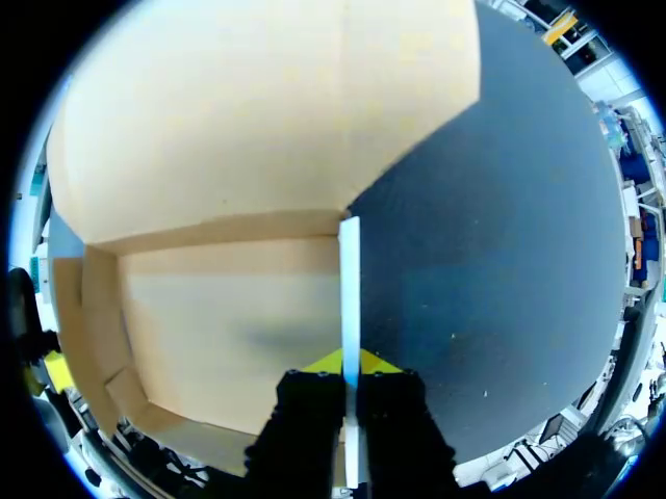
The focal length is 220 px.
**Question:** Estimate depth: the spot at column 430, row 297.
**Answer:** The spot at column 430, row 297 sits about 10.9 cm away.

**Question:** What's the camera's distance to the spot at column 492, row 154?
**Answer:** The depth is 10.6 cm.

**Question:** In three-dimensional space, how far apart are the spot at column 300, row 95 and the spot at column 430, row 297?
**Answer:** Somewhere around 14.2 cm.

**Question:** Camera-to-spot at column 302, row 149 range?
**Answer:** The spot at column 302, row 149 sits about 10.3 cm away.

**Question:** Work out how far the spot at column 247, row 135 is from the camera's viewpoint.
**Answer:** 10.2 cm from the camera.

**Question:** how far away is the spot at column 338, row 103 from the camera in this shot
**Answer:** It's roughly 10.2 cm from the lens.

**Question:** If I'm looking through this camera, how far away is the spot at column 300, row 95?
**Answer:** Depth: 10.0 cm.

